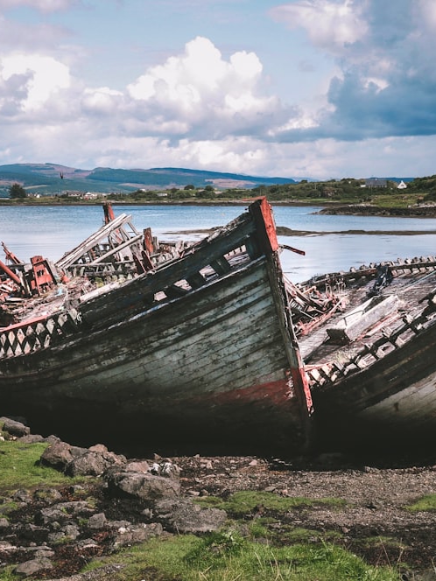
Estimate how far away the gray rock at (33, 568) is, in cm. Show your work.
Endpoints: (15, 571), (52, 562)
True size ≈ 40.4 cm
Apparent size = √((52 − 15)² + (571 − 562)²) = 38 px
Focal length ≈ 660 px
Depth = focal length × true size / apparent size = 660 × 40.4 / 38 = 701.7 cm
